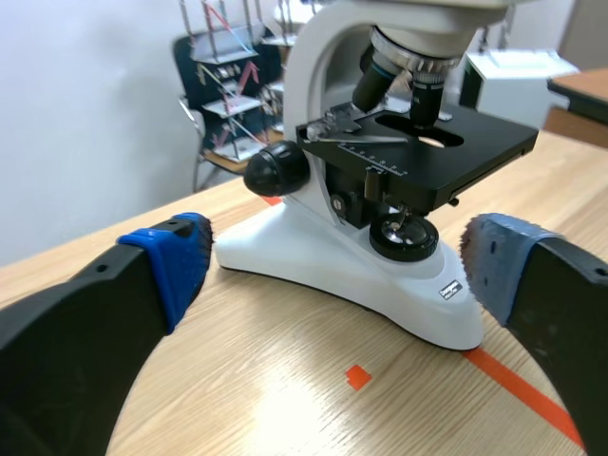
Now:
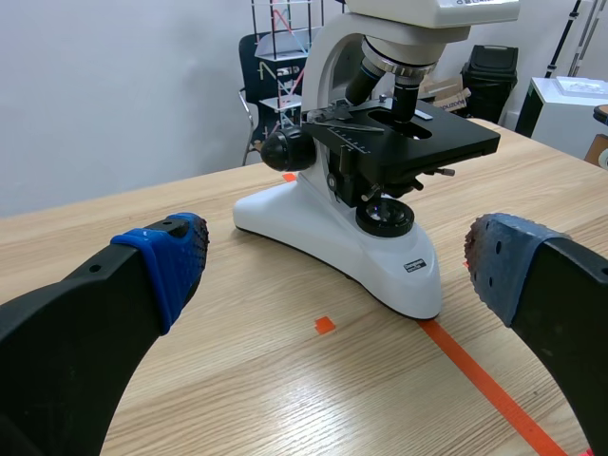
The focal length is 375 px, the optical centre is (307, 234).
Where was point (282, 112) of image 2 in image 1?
[231, 117]
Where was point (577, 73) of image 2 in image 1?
[506, 45]
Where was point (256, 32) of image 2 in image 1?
[191, 34]
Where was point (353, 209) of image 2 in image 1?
[364, 231]
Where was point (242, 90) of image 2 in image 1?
[183, 98]
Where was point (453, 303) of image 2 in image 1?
[490, 320]
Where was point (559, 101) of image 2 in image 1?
[500, 75]
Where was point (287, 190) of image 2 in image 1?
[276, 216]
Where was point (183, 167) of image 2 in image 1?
[129, 189]
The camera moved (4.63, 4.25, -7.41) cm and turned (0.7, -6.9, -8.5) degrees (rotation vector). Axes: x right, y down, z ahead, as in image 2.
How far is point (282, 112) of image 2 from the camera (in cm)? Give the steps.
Same point in image 1: (231, 117)
Lens distortion: small
With the camera's turn undone = (231, 117) rotated by (-0.7, 6.9, 8.5) degrees = (294, 117)
Shift in x = 294 - 282 = 12 px
Pixels from centre = 294 - 307 = -13 px
Depth = (focal length * move right - pixels from centre * move ahead) / shift = (375 * 4.63 - (-13) * (-7.41)) / 12 = (1736.25 - 96.33) / 12 = 1639.92 / 12 = 136.7 cm
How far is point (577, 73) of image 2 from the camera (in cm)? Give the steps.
Same point in image 1: (506, 45)
Lens distortion: small
With the camera's turn undone = (506, 45) rotated by (-0.7, 6.9, 8.5) degrees = (595, 73)
Shift in x = 595 - 577 = 18 px
Pixels from centre = 595 - 307 = 288 px
Depth = (focal length * move right - pixels from centre * move ahead) / shift = (375 * 4.63 - 288 * (-7.41)) / 18 = (1736.25 - (-2134.08)) / 18 = 3870.33 / 18 = 215.0 cm
